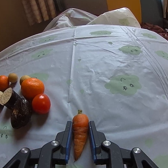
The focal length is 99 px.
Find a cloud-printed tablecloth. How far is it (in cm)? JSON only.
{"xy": [113, 66], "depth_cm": 17.4}
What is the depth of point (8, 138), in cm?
12.6
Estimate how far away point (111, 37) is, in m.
0.237
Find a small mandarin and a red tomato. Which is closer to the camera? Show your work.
Small mandarin: pixel (2, 82), depth ≈ 17.3 cm
Red tomato: pixel (41, 103), depth ≈ 12.8 cm
Depths: 12.8 < 17.3
Closer: red tomato
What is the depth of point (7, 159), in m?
0.105
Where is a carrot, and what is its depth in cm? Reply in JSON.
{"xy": [79, 130], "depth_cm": 10.9}
